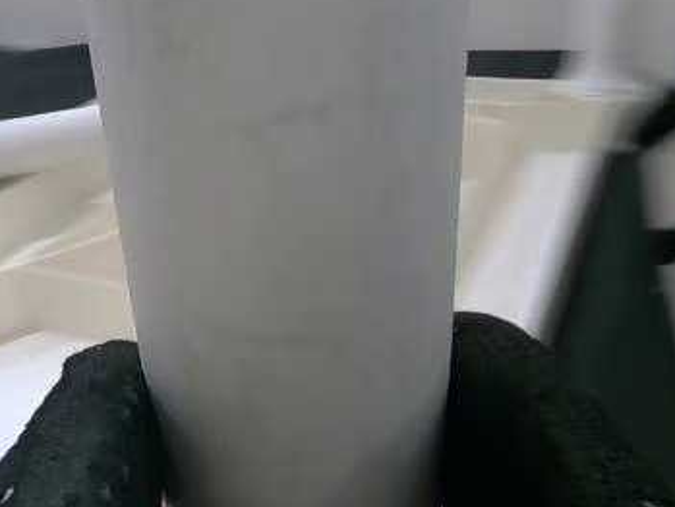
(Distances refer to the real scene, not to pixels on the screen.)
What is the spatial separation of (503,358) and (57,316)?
291 mm

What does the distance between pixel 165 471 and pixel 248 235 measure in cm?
3.3

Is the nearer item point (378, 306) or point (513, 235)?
point (378, 306)

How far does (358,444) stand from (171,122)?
0.04m

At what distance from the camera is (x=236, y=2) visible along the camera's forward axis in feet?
0.21

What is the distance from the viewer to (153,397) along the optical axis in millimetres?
82

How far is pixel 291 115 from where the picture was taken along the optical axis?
0.215ft

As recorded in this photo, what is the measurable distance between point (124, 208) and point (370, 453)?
0.04 m

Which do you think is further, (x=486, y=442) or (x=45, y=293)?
(x=45, y=293)

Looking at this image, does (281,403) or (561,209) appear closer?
(281,403)

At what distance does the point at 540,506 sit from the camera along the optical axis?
0.224 feet

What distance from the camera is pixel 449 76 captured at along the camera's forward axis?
0.07 metres

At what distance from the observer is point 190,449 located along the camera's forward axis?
0.08m

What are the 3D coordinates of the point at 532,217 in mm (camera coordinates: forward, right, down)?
(398, 95, -16)

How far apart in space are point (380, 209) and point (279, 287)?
11 millimetres

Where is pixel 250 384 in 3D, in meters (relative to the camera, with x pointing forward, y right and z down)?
(0.073, -0.008, 0.013)

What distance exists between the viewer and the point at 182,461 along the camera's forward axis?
8.2 centimetres

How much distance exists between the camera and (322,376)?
73mm

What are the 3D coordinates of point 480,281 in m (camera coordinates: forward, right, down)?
(0.341, 0.060, 0.013)

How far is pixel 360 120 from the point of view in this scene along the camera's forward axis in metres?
0.07

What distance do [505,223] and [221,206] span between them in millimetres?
339
